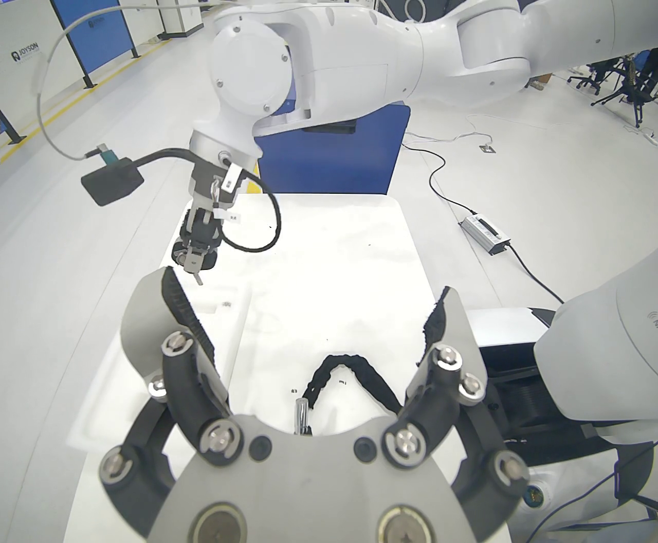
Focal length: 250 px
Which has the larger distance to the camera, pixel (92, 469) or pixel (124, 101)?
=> pixel (124, 101)
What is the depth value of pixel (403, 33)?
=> around 21.8 centimeters
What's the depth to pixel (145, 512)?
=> around 5.2 centimeters
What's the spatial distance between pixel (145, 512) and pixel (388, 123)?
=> around 75.9 centimeters
